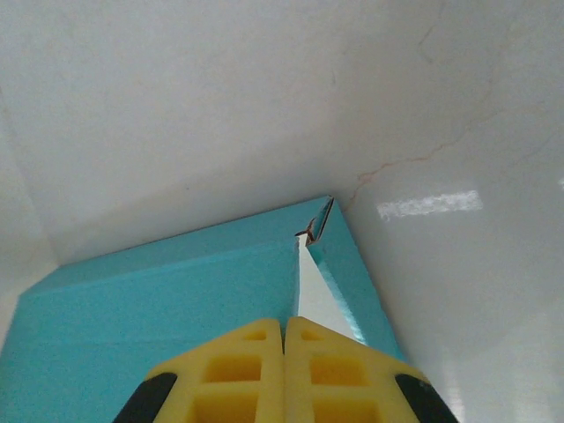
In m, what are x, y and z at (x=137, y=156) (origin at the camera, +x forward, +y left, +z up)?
(0.149, 0.061, 0.024)

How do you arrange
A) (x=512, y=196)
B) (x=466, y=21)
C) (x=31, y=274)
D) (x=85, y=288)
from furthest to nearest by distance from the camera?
1. (x=31, y=274)
2. (x=85, y=288)
3. (x=512, y=196)
4. (x=466, y=21)

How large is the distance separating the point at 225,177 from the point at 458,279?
99 millimetres

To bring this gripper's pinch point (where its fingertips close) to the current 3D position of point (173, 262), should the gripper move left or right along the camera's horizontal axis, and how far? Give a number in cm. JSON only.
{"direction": "left", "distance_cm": 4.4}

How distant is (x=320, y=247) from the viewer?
0.11m

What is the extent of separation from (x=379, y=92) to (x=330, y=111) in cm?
1.6

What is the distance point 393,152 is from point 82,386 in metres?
0.15

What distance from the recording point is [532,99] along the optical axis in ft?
0.30

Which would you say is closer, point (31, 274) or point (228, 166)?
point (228, 166)

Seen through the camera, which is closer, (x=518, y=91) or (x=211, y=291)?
(x=518, y=91)

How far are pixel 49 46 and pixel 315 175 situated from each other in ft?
0.38

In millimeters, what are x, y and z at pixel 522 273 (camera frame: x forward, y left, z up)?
(121, -85, -22)

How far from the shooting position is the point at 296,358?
0.07 metres

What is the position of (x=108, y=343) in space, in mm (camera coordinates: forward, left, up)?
(141, 71, -54)

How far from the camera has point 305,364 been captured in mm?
68

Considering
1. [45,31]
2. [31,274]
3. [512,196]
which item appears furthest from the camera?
[31,274]

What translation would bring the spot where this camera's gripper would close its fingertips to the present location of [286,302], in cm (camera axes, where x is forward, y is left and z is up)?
(0.4, 0.0, 0.8)

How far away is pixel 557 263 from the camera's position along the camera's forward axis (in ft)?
0.38

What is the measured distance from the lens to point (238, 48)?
110 millimetres

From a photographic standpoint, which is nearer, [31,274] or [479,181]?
[479,181]

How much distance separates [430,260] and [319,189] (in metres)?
0.05

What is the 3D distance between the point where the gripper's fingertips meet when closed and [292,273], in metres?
0.02

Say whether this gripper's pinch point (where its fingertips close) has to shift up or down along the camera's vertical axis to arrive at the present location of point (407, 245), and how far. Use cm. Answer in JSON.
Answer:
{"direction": "up", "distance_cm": 2.1}

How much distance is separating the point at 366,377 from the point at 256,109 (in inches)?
3.53

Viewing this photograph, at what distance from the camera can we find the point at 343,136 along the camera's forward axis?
0.12m

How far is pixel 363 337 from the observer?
0.13m

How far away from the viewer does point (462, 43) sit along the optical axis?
0.297 feet
